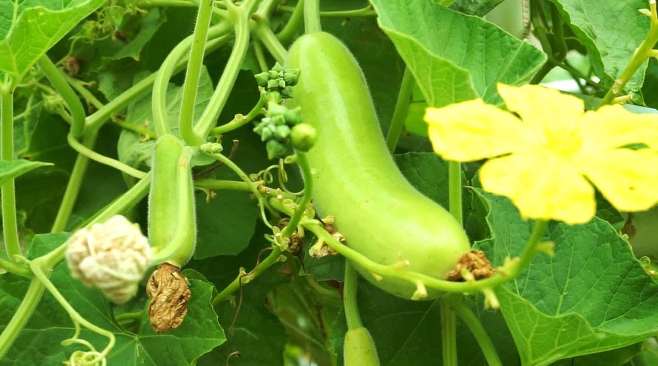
- Estimate the distance between the camera and point <92, 74>. (Unit: mm)
= 793
- ok so the yellow flower petal at <540, 187> and point <116, 1>, which one is further away from the camera in this shot
= point <116, 1>
- What's the depth to the dried brown flower at <167, 297> in mm?
= 547
- What's the depth of the green bottle gourd fruit at <367, 170> in this frame in mm?
= 570
- Now find how far the yellow flower petal at <540, 187> is from the green bottle gourd fruit at <367, 170>. (Unit: mm)
= 165
- How far is point <514, 235> from where the picture was taken in mm?
= 591
- Say the depth of point <440, 25>. (Unit: mm)
= 588
